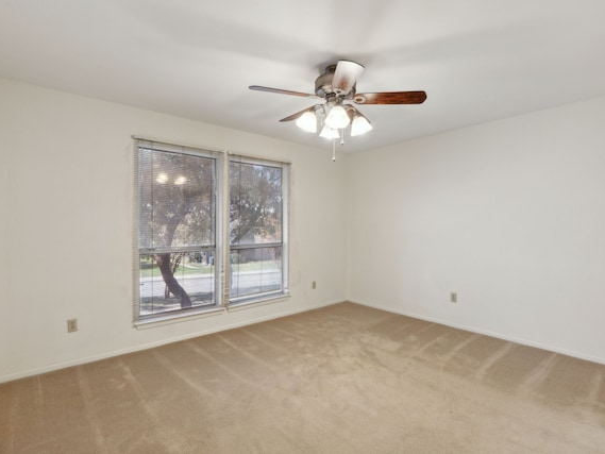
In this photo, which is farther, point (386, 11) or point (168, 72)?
point (168, 72)

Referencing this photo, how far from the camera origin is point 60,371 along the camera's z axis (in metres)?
2.60

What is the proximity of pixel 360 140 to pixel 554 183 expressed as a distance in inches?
86.4

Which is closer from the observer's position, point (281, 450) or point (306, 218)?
point (281, 450)

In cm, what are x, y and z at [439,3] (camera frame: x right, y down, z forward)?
(72, -118, 162)

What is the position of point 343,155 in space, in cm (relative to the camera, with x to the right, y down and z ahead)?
(68, -118, 506)

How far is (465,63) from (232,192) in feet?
8.77

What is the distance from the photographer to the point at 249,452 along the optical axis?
1.71 metres

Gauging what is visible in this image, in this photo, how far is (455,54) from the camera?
82.4 inches

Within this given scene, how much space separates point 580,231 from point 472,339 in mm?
1494

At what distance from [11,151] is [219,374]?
8.18 feet

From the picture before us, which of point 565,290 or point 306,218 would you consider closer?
point 565,290

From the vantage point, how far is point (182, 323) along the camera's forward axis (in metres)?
3.35

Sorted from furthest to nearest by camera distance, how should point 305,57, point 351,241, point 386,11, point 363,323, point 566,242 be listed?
point 351,241 > point 363,323 > point 566,242 > point 305,57 > point 386,11

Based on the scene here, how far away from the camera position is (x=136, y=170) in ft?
10.0

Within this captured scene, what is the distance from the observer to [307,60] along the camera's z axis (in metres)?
2.16

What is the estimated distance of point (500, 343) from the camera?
3.26m

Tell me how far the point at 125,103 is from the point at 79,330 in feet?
7.07

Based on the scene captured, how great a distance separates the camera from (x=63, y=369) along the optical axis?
2635 mm

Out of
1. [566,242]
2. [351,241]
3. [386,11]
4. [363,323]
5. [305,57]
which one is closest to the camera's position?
[386,11]

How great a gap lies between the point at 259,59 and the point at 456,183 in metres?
2.81

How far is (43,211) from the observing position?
2588 millimetres

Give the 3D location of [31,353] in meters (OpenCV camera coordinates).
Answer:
(-2.26, 1.05, 2.53)
